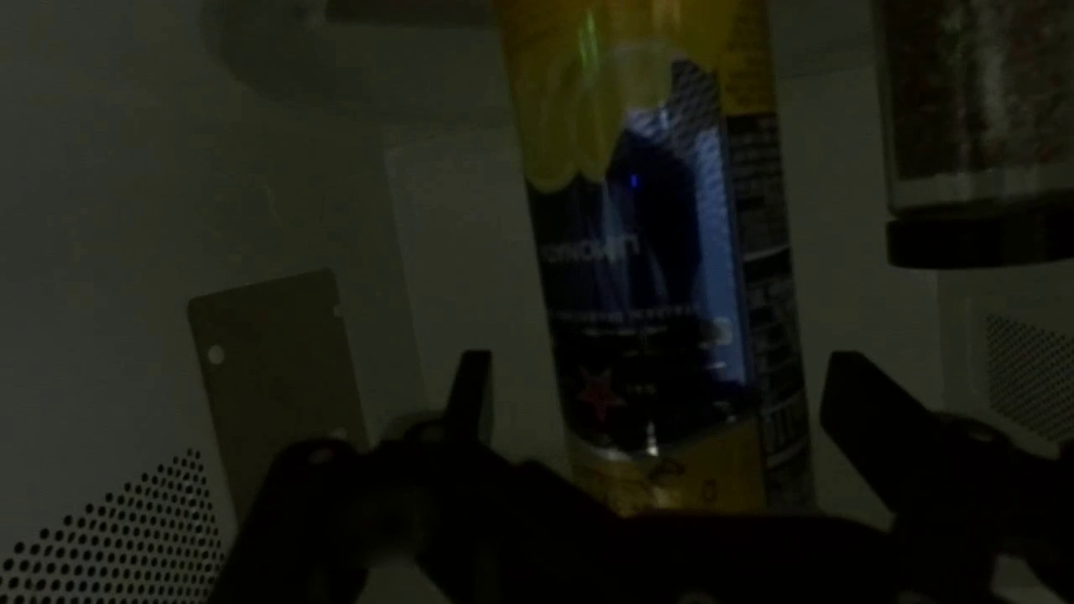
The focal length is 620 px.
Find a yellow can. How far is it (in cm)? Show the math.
Position in the image: (646, 252)
Endpoints: (538, 267), (788, 239)
Size in pixels = √((788 − 538)² + (267 − 239)²) = 252 px
Real size ≈ 5.7 cm
Depth = focal length × real size ÷ size in pixels = 620 × 5.7 ÷ 252 = 14.0 cm
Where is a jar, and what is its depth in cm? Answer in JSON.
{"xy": [977, 110], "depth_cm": 15.6}
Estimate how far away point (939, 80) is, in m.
0.160
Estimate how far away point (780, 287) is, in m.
0.138
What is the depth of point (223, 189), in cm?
25.4
